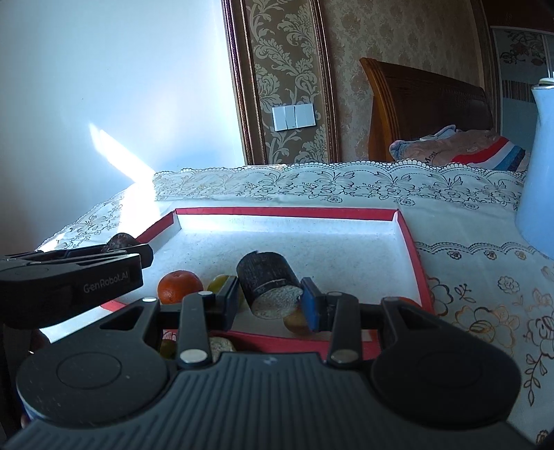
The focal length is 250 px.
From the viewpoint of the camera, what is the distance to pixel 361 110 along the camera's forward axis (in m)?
1.085

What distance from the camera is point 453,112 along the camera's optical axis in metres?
1.272

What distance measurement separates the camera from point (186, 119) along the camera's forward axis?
811mm

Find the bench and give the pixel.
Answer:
[485,311]

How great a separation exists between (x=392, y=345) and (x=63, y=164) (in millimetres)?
1005

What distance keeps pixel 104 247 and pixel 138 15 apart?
2.947 feet

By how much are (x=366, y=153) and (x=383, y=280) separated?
42.58 inches

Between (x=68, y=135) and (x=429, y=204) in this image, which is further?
(x=68, y=135)

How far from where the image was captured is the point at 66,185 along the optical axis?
707 mm

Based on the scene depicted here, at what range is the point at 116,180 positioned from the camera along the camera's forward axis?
792 millimetres

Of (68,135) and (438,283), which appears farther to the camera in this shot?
(68,135)

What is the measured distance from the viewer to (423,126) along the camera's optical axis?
112.7 cm

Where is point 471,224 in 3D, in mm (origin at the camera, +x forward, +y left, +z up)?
(281, -284, -8)

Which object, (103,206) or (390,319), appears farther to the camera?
(103,206)

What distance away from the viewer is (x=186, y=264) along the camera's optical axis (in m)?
0.298

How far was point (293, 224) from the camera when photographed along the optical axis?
32.5 cm

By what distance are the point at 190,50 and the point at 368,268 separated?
2.845 feet

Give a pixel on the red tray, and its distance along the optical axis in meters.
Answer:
(287, 213), 0.324 meters

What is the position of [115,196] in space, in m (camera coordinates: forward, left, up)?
(0.611, 0.415, 0.062)

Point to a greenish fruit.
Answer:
(219,282)
